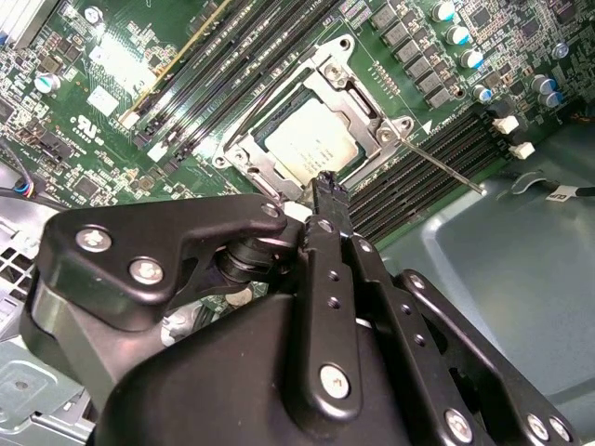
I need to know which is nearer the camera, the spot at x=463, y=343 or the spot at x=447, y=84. spot at x=463, y=343
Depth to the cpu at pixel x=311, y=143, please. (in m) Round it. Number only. 0.21
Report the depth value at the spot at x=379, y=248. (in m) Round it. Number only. 0.25
